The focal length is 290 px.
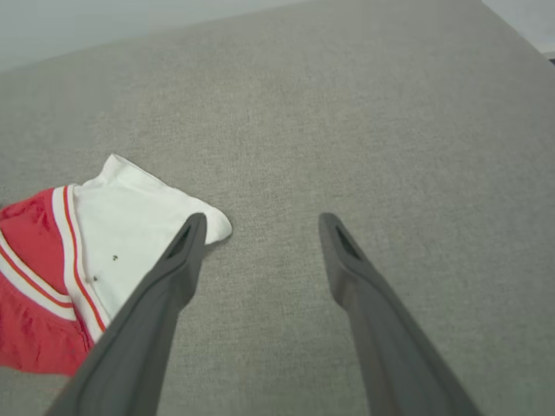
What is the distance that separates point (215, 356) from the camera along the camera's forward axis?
0.602ft

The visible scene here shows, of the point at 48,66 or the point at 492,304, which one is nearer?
the point at 492,304

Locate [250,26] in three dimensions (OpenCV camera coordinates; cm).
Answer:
(-3.5, -23.5, 35.9)

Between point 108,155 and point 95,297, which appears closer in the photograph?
point 95,297

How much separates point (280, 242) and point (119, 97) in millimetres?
252

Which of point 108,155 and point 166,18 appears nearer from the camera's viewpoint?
point 108,155

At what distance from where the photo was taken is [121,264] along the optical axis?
20.2 cm

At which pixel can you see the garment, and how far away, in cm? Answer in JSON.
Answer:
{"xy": [4, 278], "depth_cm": 19.4}

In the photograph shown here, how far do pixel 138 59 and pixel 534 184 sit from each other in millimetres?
428

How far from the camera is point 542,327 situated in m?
0.18

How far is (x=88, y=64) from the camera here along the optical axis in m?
0.36

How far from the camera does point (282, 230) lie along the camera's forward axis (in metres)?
0.21

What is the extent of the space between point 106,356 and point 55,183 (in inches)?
10.36

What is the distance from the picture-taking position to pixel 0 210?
0.744 feet

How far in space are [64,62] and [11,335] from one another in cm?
37.3

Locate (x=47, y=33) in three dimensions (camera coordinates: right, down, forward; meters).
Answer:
(-0.454, -0.346, 0.506)

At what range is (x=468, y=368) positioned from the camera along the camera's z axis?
0.17 metres

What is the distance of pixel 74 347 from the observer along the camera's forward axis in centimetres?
17.7
